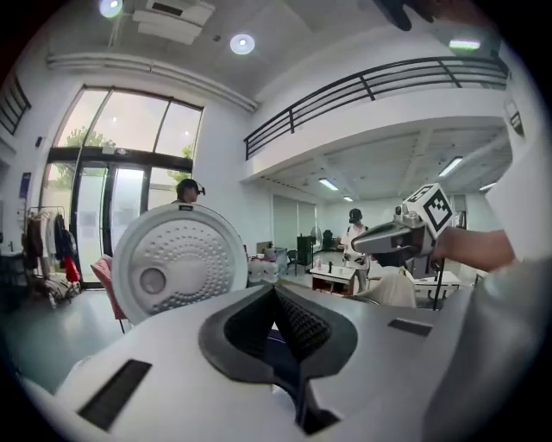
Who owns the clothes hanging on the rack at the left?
I can't tell from the photo.
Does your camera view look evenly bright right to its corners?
No, the corners are black.
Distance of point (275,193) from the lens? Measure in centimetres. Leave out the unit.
425
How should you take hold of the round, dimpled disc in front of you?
Grip it firmly by its rim and keep it steady so that it doesn't slip or tip.
